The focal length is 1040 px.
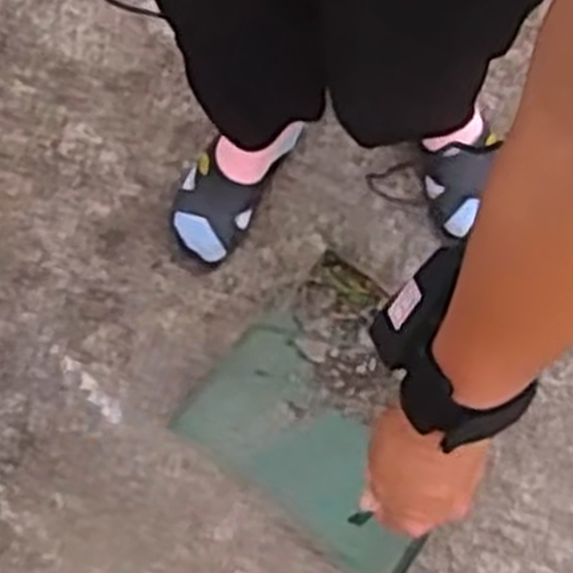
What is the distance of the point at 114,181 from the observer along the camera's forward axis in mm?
1171

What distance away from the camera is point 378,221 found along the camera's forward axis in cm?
117.1

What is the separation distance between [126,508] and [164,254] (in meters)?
0.276

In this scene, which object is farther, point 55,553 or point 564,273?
point 55,553

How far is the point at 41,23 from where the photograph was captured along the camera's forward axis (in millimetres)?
1188

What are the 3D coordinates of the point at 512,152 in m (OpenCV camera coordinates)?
(0.082, -0.049, 0.376)

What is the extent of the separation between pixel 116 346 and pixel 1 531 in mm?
227

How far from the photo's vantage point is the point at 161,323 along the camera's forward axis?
1152 millimetres

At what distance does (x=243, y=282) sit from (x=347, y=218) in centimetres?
13.7

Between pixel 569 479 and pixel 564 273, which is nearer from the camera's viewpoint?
pixel 564 273

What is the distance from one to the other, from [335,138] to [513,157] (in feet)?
2.680

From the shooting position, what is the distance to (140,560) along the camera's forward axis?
113.2 cm

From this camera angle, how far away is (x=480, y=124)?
3.782ft

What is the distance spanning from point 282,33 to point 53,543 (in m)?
0.612

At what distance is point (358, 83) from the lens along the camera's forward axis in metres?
0.903

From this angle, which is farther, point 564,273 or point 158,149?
point 158,149

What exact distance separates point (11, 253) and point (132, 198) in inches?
5.75

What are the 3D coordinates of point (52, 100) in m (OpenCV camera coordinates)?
(-0.267, -0.213, 1.181)

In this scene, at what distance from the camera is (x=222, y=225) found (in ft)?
3.723

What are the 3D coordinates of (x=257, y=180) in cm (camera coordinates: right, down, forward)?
(-3.2, -11.5, 112.1)

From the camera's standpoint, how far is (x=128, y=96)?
1.182 m
